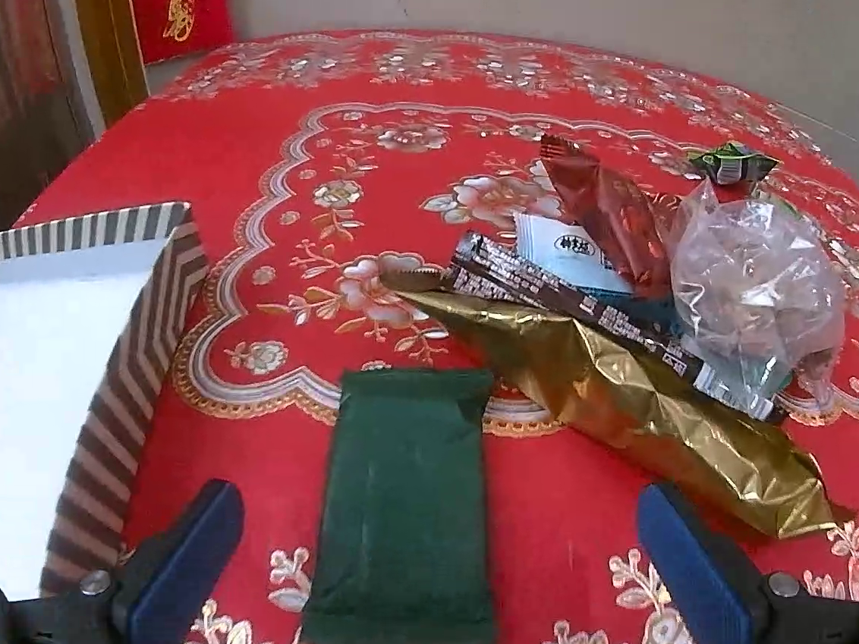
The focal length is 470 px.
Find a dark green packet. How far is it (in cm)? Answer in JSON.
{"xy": [399, 572], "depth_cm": 11.6}
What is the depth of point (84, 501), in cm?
10.0
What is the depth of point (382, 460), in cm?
13.5
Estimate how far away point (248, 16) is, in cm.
48.6
